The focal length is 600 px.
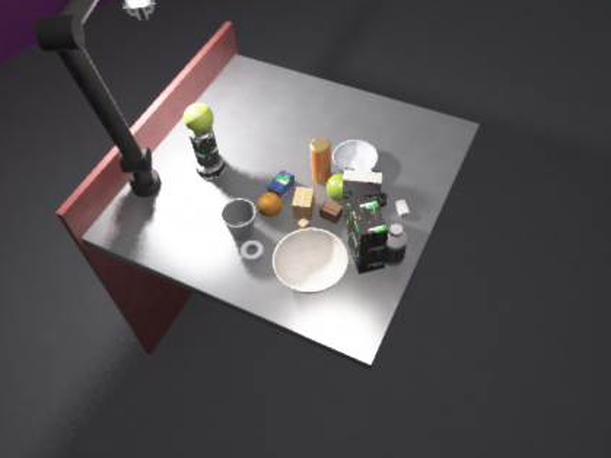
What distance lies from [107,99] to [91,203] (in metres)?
0.355

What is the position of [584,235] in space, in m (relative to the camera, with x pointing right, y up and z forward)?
(1.101, -0.026, 2.374)

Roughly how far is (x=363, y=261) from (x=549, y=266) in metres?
1.181

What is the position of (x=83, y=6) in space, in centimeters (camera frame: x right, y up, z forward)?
(-45.1, 45.2, 120.5)

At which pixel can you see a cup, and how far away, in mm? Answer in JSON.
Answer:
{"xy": [239, 216], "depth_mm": 1566}

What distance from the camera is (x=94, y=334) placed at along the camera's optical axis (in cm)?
223.5

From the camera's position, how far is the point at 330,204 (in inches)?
61.17

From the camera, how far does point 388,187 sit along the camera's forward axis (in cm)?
162.5

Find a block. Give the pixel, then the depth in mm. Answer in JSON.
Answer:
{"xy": [304, 203], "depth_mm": 1534}

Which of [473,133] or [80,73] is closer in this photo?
[80,73]

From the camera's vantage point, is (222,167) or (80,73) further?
(222,167)

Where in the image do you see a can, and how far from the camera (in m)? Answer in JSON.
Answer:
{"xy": [321, 159], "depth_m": 1.558}

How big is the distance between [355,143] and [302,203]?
27.5cm

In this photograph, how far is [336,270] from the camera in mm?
1463

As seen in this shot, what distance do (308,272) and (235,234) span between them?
21.0 centimetres

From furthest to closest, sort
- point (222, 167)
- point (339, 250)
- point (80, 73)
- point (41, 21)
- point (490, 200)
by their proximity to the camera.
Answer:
point (490, 200), point (222, 167), point (339, 250), point (80, 73), point (41, 21)

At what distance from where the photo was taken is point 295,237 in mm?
1489

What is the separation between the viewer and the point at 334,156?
166.2 cm

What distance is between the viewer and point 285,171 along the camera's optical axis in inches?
64.18

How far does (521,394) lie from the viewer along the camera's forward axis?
6.641 feet
